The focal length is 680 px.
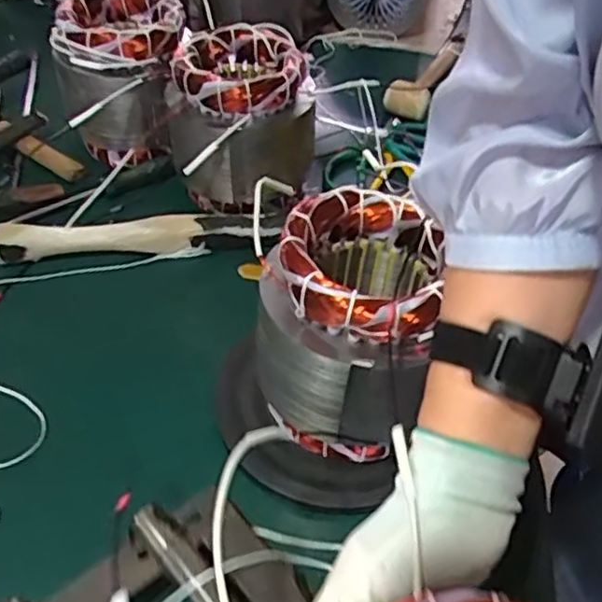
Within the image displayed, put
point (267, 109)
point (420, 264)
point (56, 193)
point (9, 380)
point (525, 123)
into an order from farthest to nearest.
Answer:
point (56, 193) → point (267, 109) → point (9, 380) → point (420, 264) → point (525, 123)

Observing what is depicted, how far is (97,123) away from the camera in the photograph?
0.75 metres

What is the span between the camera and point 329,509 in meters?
0.50

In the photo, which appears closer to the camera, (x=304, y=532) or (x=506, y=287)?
(x=506, y=287)

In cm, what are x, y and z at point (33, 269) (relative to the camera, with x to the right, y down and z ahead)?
(-26.1, -3.1, 67.1)

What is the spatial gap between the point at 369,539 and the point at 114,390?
0.32 metres

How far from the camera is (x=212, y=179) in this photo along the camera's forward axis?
692mm

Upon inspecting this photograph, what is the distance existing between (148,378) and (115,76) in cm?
33.5

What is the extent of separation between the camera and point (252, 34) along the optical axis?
0.71 m

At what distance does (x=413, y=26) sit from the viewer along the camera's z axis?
1.09 meters

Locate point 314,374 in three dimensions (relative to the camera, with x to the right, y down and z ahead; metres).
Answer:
(0.009, 0.049, 0.449)

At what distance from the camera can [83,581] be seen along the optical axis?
0.43 meters

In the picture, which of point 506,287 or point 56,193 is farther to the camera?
point 56,193

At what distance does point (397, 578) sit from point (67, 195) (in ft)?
1.91

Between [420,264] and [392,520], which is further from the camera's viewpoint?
[420,264]

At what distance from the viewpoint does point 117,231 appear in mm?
684

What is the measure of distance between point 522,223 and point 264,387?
0.27 m

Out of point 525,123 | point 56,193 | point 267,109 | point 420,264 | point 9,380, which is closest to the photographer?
point 525,123

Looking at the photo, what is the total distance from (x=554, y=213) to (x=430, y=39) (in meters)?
0.91

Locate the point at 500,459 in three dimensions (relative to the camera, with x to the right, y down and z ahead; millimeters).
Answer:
(98, 78, 328)

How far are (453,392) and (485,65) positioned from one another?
156 millimetres

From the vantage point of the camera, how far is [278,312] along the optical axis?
0.47m

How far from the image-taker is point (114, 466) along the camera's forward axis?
1.727ft
